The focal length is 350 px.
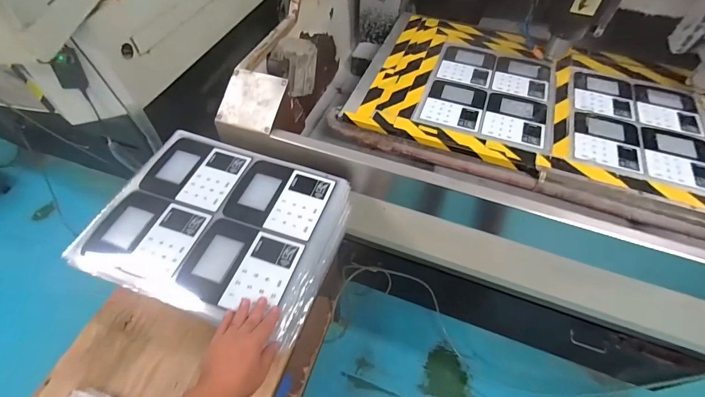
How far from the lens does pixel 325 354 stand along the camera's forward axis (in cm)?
131.5

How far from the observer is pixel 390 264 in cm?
127.5

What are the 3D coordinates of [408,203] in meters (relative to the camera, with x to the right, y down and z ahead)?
(0.241, 0.022, 1.525)

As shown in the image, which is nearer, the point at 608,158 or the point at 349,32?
the point at 608,158

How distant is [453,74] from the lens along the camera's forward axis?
0.99 metres

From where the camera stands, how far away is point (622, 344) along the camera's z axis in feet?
3.48

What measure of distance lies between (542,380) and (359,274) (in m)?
0.85

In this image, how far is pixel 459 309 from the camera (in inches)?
48.32

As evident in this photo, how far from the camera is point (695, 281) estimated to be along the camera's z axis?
0.77m

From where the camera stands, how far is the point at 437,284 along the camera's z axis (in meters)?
1.25

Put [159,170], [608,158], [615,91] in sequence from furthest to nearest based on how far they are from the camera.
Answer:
1. [615,91]
2. [608,158]
3. [159,170]

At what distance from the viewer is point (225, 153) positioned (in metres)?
0.75

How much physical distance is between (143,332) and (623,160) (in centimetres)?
119.3

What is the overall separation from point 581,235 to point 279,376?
903 mm

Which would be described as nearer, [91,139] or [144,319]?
[144,319]

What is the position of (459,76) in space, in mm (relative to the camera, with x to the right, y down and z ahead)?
(302, -344, 990)

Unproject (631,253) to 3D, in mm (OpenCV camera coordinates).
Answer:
(708, 140, 893)

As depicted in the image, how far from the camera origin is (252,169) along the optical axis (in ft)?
2.38

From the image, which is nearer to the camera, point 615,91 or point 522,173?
point 522,173

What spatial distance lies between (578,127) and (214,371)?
93.2 centimetres

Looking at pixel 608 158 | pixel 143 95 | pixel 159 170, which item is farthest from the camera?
pixel 143 95

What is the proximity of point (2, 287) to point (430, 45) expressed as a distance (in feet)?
6.45

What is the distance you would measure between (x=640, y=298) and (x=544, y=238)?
28.8 centimetres
